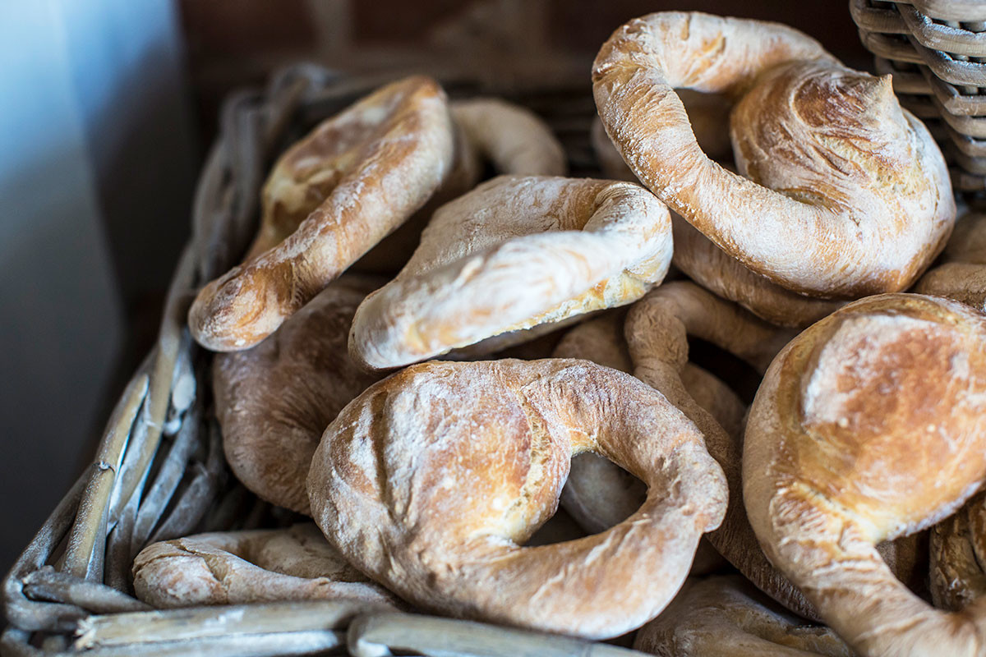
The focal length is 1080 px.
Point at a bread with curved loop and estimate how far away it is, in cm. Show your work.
Position in the image: (501, 483)
Opposite edges: (311, 468), (720, 515)
Size in pixels = √((720 − 311)² + (515 − 468)²) = 412 px
True size ≈ 17.5 cm
Distance = focal length × true size / size in pixels = 1080 × 17.5 / 412 = 45.9 cm
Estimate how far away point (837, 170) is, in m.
0.528
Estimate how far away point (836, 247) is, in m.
0.514
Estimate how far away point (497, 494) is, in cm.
45.8
